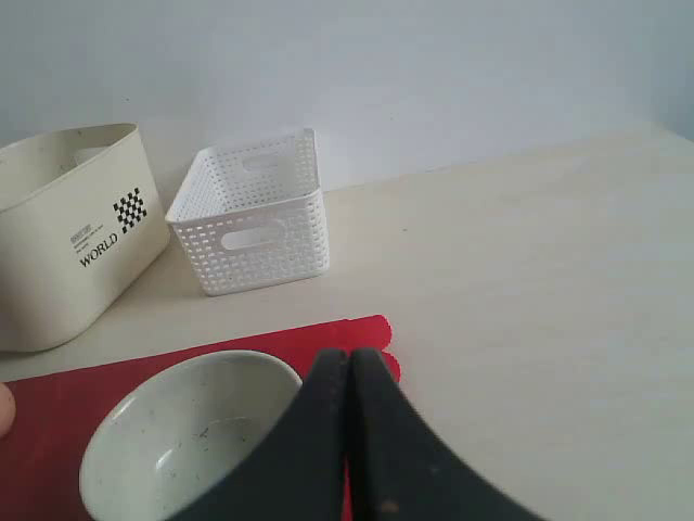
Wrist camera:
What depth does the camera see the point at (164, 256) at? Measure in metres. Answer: 0.618 m.
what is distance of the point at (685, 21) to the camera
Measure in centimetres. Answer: 62.4 cm.
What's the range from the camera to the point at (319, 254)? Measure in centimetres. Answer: 51.1 cm.
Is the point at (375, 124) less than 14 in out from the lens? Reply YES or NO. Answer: NO.
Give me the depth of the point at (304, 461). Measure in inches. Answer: 2.9 in.
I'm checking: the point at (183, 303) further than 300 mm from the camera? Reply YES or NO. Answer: YES.
